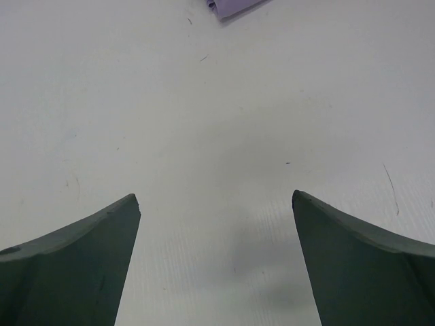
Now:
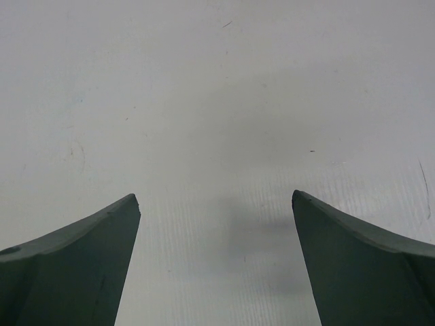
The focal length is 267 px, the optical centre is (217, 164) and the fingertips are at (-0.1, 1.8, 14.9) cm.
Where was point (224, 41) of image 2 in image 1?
[203, 72]
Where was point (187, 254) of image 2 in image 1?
[181, 271]
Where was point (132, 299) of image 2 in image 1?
[129, 318]
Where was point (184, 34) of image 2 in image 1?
[167, 69]
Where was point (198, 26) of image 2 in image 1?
[179, 61]
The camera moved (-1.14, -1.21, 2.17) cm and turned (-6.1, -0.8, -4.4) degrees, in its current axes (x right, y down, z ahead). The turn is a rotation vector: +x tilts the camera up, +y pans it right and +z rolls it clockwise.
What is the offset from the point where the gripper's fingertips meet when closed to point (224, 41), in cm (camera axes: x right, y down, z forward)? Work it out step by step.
Same point in image 1: (203, 72)
Lens distortion: small
Without the rotation = (203, 72) rotated by (6.1, 0.8, 4.4) degrees = (215, 38)
Disparity in x = 215 − 224 = -9 px, too small to triangulate
Depth ≈ 30.3 cm
Right of the camera = (x − centre x) × depth / focal length = (224 − 217) × 30.3 / 267 = 0.8 cm
Down from the camera = (y − centre y) × depth / focal length = (41 − 164) × 30.3 / 267 = -14.0 cm
From the fingertips = (right, down, depth) − fingertips = (0.8, -14.0, 30.3) − (-0.1, 1.8, 14.9) = (0.9, -15.8, 15.4) cm
If I closed now, would that point be between the fingertips? no
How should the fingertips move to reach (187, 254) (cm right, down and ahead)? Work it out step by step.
Same point in image 1: (181, 271)
Lens distortion: small
Without the rotation = (181, 271) rotated by (6.1, 0.8, 4.4) degrees = (179, 236)
Disparity in y = 236 − 254 = -18 px
Pixels from centre = 236 − 164 = 72 px
Depth = (focal length × move down − pixels from centre × move ahead) / disparity = (267 × (-1.21) − 72 × 2.17) / (-18) = (-323.07 − 156.24) / (-18) = -479.31 / (-18) = 26.6 cm
Right of the camera = (x − centre x) × depth / focal length = (187 − 217) × 26.6 / 267 = -3.0 cm
Down from the camera = (y − centre y) × depth / focal length = (254 − 164) × 26.6 / 267 = 9.0 cm
From the fingertips = (right, down, depth) − fingertips = (-3.0, 9.0, 26.6) − (-0.1, 1.8, 14.9) = (-2.9, 7.2, 11.7) cm
If I closed now, would that point be between the fingertips? no
